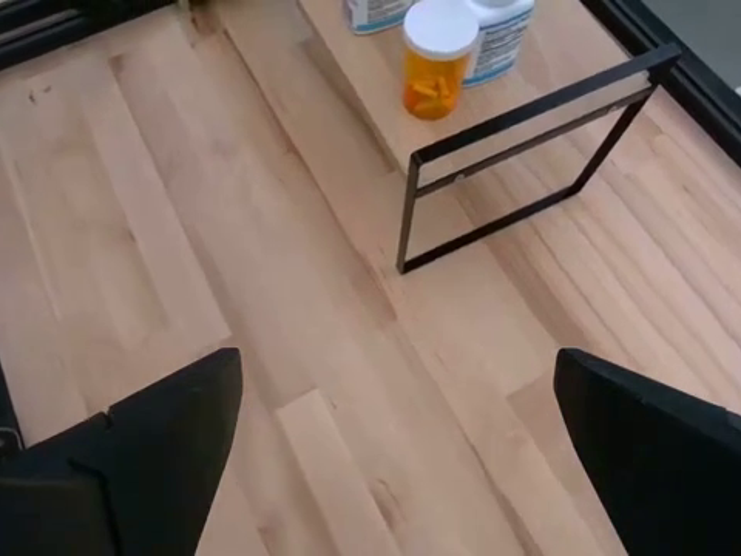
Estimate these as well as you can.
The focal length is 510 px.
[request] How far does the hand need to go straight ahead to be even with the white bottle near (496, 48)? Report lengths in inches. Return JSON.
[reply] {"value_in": 10.8}
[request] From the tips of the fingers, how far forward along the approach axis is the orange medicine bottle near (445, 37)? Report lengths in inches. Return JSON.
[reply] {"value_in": 9.2}
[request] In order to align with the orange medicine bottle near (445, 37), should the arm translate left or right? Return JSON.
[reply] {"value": "right"}
